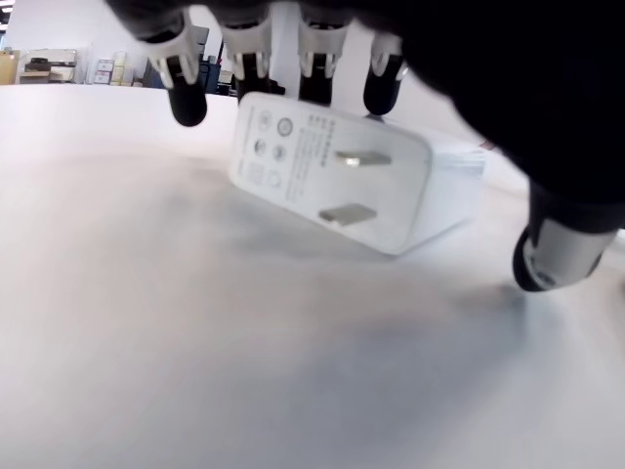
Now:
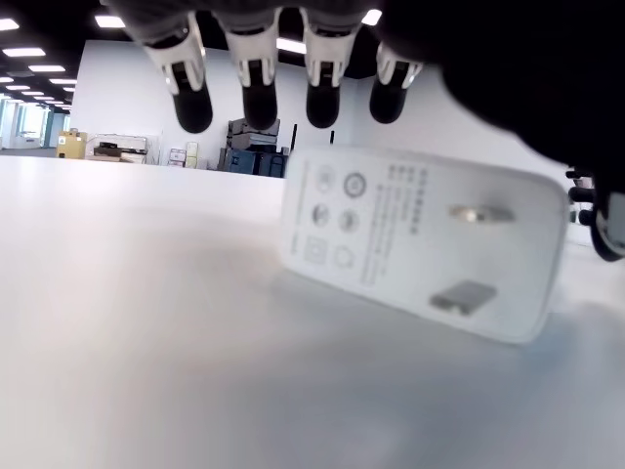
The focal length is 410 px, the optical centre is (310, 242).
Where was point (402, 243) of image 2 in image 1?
moved
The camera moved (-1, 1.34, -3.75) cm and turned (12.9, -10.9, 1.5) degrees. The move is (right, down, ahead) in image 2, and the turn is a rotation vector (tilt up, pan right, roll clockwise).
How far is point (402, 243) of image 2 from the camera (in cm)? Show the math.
Same point in image 1: it moved, so can't triangulate
Estimated depth ≈ 6.4 cm
